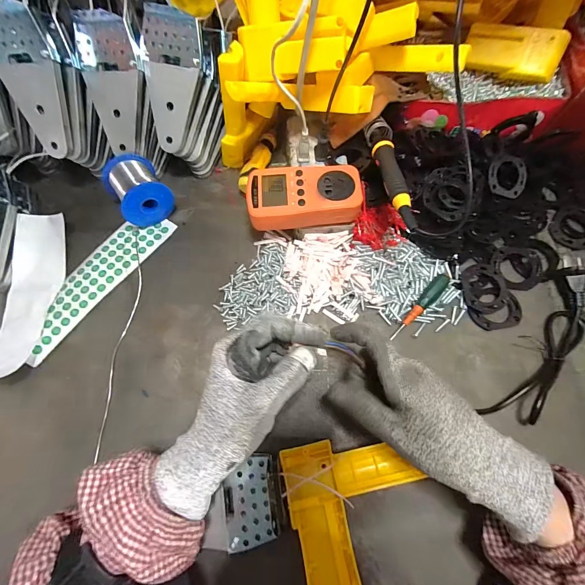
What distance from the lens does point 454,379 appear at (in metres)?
0.32

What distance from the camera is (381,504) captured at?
280mm

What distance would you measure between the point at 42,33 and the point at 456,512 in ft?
2.03

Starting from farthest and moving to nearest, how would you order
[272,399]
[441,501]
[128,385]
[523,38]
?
[523,38] → [128,385] → [441,501] → [272,399]

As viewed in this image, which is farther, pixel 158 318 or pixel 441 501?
pixel 158 318

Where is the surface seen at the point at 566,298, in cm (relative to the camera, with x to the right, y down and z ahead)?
(31.7, 0.7, 34.2)

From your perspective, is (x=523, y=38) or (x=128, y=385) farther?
(x=523, y=38)

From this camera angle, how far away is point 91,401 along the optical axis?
1.009 ft

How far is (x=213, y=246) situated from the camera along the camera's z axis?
0.38 m

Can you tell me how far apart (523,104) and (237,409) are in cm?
47.9

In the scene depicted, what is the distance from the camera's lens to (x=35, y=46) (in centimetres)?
30.4

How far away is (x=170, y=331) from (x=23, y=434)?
0.17 m

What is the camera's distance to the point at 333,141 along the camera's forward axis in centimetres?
38.1

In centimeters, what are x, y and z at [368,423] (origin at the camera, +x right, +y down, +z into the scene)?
(5.9, 10.1, 22.9)

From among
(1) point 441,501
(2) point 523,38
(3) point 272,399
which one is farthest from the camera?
(2) point 523,38

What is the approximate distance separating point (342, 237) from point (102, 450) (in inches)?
13.58

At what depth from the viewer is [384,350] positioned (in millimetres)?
236

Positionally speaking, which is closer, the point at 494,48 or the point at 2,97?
the point at 2,97

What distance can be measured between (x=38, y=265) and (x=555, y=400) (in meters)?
0.60

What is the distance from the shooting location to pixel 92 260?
36.8 cm

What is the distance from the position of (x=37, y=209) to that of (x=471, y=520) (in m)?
0.60

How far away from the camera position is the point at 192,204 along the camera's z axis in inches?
15.83

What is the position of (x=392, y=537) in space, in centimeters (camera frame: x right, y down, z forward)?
(9.1, 22.3, 26.9)
